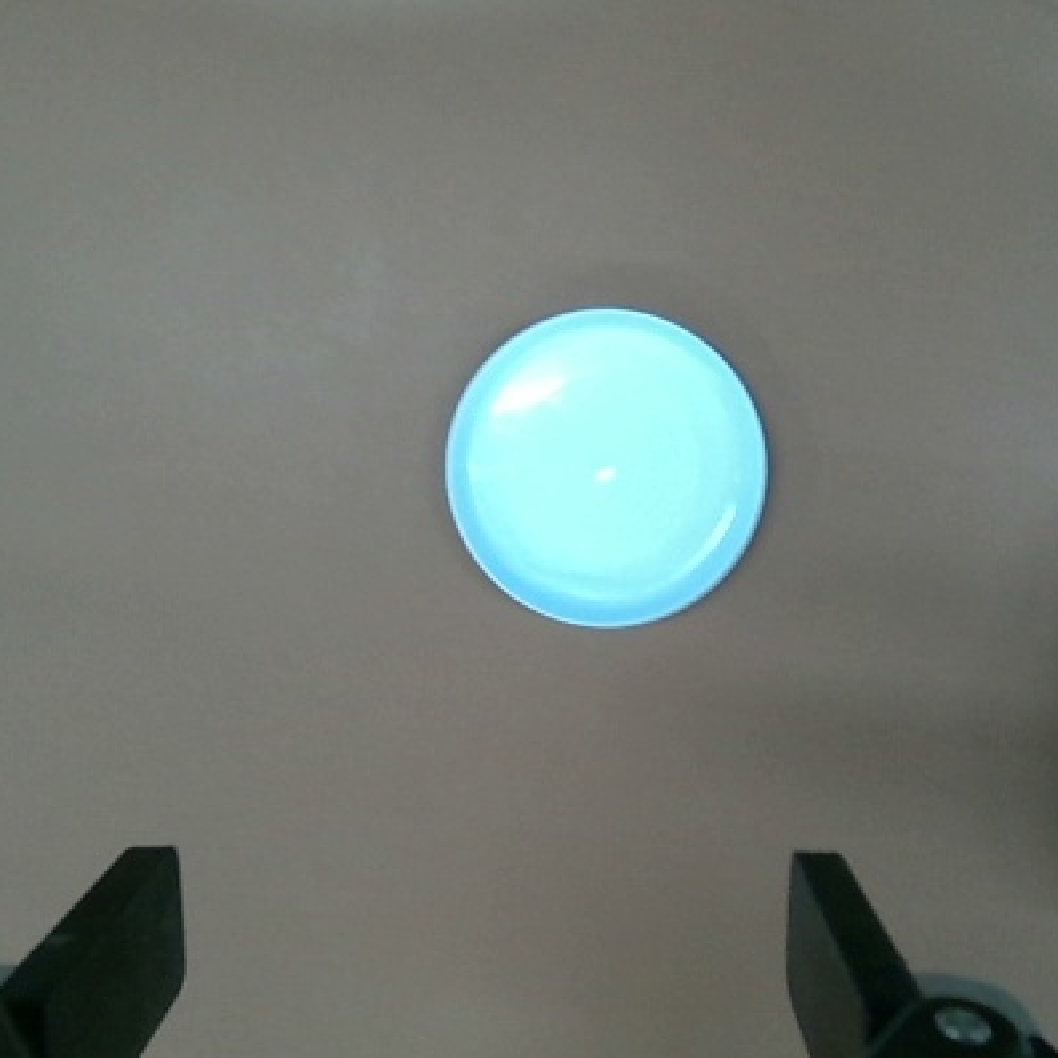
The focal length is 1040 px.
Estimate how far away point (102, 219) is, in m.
0.638
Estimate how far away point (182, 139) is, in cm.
63.1
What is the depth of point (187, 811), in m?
0.658
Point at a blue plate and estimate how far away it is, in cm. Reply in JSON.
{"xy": [608, 441], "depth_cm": 61.2}
